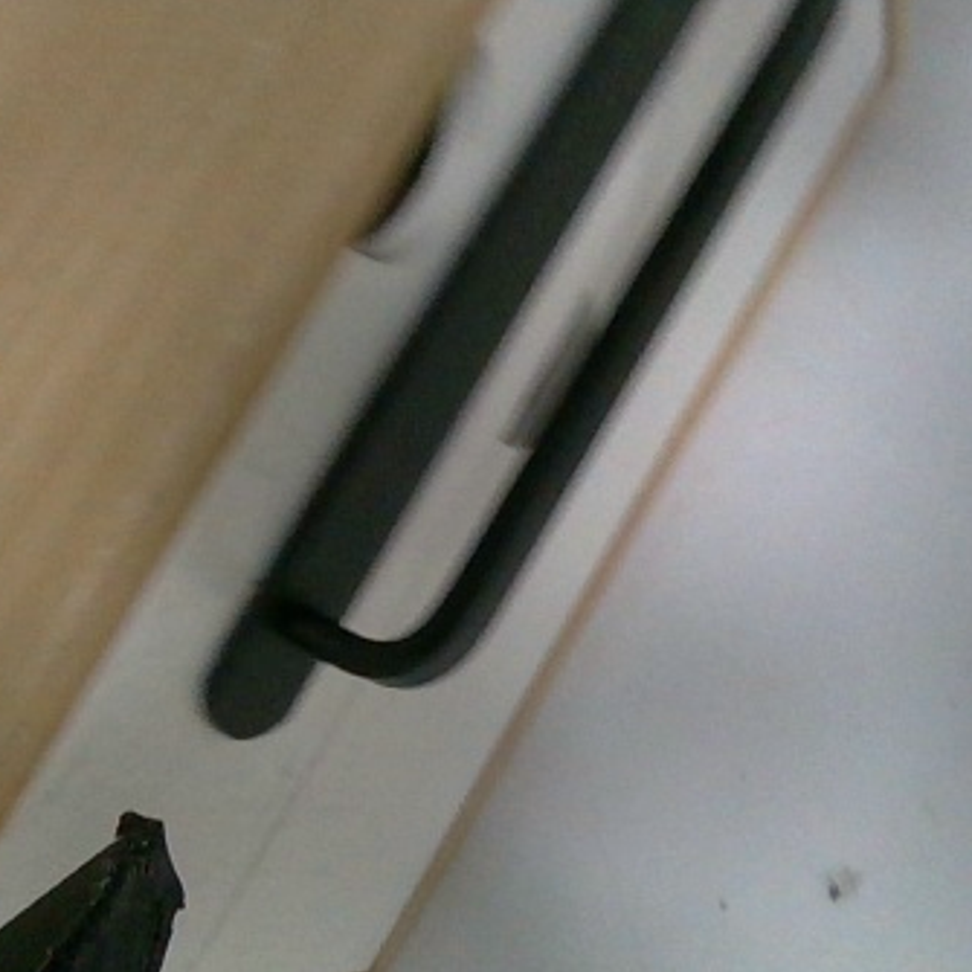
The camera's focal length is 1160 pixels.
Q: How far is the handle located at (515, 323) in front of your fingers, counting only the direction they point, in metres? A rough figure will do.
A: 0.12 metres
